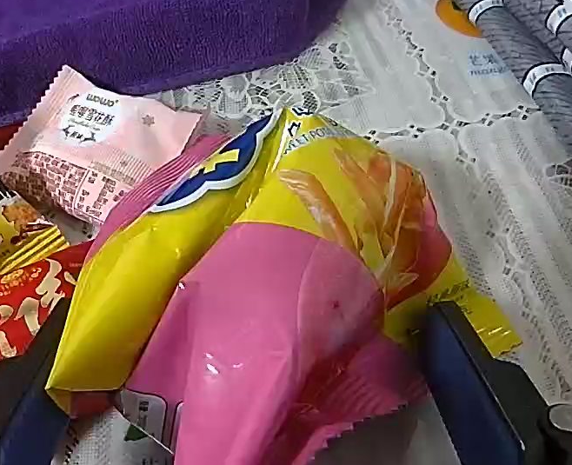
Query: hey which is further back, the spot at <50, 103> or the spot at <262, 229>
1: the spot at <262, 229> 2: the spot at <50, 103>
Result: 2: the spot at <50, 103>
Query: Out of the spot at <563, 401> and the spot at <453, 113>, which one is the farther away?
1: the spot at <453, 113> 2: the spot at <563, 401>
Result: 1: the spot at <453, 113>
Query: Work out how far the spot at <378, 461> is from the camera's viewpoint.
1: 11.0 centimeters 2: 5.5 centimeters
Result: 1: 11.0 centimeters
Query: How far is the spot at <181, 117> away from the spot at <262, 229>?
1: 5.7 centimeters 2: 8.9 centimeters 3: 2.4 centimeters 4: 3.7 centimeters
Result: 2: 8.9 centimeters
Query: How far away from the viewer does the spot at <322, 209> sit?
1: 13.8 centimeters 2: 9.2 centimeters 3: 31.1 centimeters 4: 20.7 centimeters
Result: 2: 9.2 centimeters
